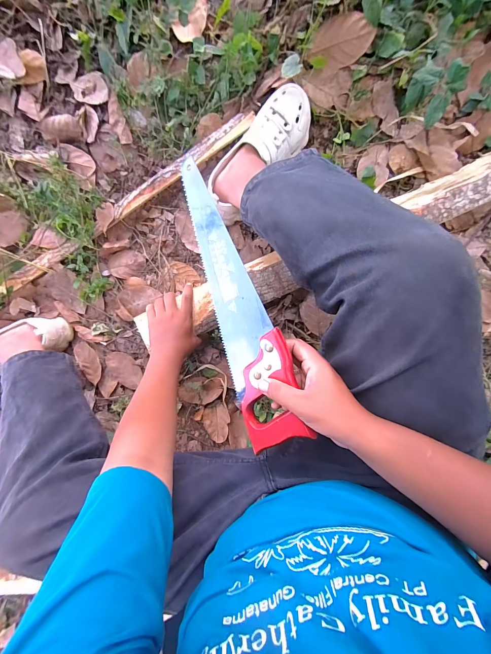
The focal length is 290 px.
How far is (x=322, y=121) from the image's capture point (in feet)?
1.960

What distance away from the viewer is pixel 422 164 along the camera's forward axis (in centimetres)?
58.6

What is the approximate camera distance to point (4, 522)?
384 millimetres

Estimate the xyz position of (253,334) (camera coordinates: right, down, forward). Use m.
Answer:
(0.011, 0.010, 0.379)

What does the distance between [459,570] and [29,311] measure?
0.848m

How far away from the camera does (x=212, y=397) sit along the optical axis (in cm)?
69.8

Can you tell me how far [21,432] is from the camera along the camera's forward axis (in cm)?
47.7

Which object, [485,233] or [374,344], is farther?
[485,233]

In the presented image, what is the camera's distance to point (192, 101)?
59.3 centimetres

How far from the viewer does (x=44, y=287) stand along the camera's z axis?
0.679m

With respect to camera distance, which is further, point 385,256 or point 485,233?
point 485,233

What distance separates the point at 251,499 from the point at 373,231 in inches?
14.16

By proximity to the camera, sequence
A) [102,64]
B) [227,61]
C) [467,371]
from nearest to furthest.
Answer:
[467,371]
[227,61]
[102,64]

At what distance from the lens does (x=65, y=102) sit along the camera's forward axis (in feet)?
2.098

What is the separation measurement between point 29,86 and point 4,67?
2.38 inches

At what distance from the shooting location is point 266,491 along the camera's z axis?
0.376 m

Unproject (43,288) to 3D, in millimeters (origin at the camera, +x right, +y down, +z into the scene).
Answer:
(-472, -90, 680)

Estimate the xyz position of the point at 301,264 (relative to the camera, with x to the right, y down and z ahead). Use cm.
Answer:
(7.8, -8.7, 40.6)

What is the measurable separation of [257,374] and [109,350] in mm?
477

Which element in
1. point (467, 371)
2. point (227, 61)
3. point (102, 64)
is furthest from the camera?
point (102, 64)

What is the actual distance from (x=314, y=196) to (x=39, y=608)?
496 mm

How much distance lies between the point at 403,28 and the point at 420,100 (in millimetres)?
134
